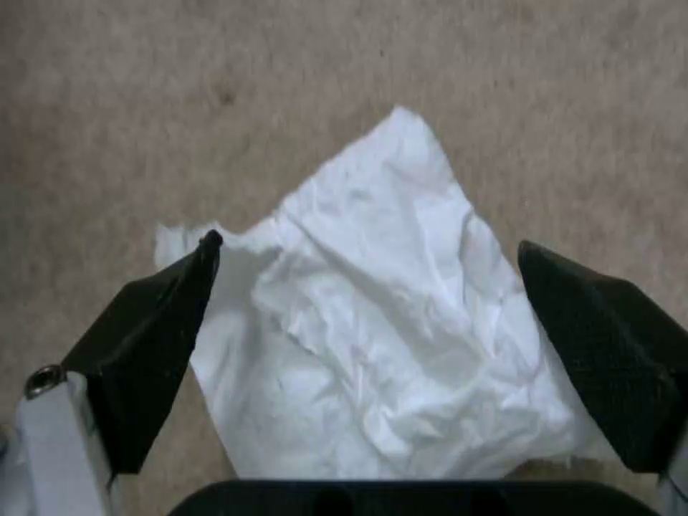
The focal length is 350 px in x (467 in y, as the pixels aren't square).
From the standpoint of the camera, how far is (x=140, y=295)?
0.090m

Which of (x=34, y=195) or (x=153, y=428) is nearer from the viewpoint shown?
(x=153, y=428)

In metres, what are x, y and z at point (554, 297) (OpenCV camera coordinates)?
(0.062, 0.008, 0.101)

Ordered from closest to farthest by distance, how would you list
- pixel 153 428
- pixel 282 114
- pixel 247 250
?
pixel 153 428 < pixel 247 250 < pixel 282 114

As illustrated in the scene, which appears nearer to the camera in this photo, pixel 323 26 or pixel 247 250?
pixel 247 250

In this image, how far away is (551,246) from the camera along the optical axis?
0.140 m

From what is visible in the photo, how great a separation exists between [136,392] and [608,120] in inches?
7.54

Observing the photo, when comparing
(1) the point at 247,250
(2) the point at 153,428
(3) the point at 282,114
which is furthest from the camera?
(3) the point at 282,114

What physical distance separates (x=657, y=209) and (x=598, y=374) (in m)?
0.091

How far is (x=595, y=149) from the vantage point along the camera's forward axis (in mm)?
148

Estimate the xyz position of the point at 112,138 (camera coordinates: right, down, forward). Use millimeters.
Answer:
(-120, -47, 182)

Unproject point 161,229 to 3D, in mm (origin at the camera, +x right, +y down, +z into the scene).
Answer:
(-83, -10, 161)

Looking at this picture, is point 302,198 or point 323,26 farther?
point 323,26

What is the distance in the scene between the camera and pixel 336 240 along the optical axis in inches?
4.84

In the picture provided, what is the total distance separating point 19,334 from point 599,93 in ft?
0.905

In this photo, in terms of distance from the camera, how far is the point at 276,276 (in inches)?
5.00

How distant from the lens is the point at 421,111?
16.4 centimetres

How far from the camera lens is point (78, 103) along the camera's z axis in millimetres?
191

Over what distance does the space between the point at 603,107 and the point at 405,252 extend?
0.113 metres

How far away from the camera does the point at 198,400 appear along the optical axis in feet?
0.473

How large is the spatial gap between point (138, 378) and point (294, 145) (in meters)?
0.110

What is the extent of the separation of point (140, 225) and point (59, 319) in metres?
0.047

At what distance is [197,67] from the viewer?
0.188 meters
